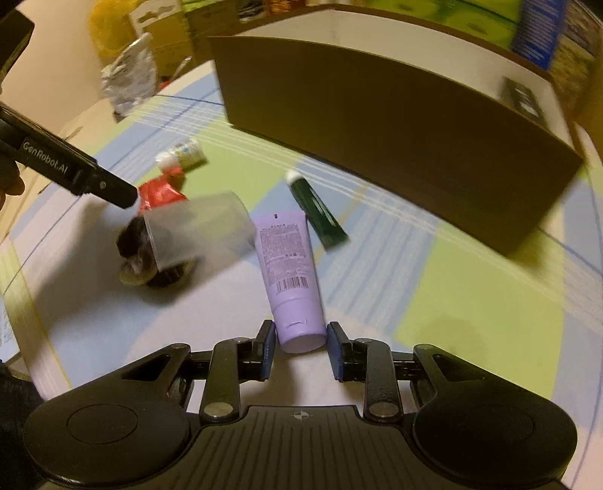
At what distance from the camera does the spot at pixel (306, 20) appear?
29.1 cm
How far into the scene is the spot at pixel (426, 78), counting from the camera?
13.7 cm
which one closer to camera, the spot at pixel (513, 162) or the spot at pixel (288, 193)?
the spot at pixel (513, 162)
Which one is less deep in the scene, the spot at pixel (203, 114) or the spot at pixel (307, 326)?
the spot at pixel (307, 326)
